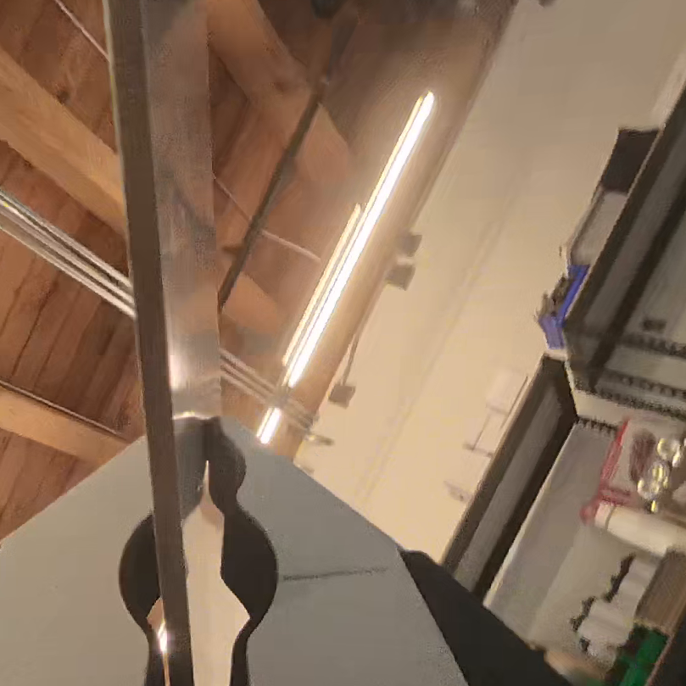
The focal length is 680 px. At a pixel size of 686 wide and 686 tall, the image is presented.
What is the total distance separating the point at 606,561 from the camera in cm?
279.1

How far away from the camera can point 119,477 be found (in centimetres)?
10.4

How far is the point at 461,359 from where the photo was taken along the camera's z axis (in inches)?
133.22

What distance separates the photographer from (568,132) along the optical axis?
12.060 feet

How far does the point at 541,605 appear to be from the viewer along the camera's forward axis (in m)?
2.807

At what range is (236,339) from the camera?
12.249 ft

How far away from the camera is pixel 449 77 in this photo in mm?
4027
